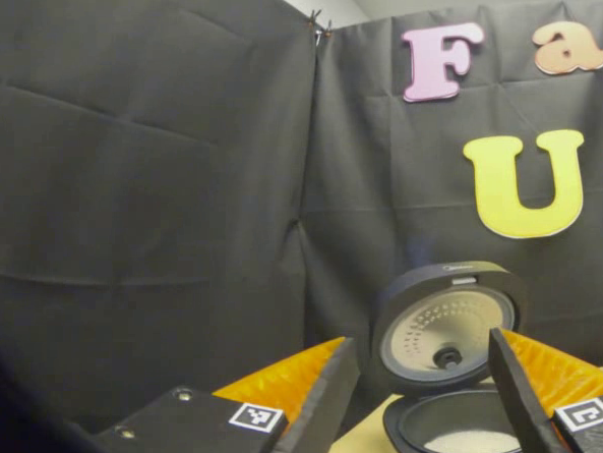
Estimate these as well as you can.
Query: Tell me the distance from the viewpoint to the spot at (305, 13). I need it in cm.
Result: 129.6cm
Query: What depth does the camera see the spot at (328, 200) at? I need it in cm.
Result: 111.3cm
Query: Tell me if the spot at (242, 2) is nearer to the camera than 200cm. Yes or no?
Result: yes
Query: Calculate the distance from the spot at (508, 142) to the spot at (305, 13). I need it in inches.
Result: 48.3in
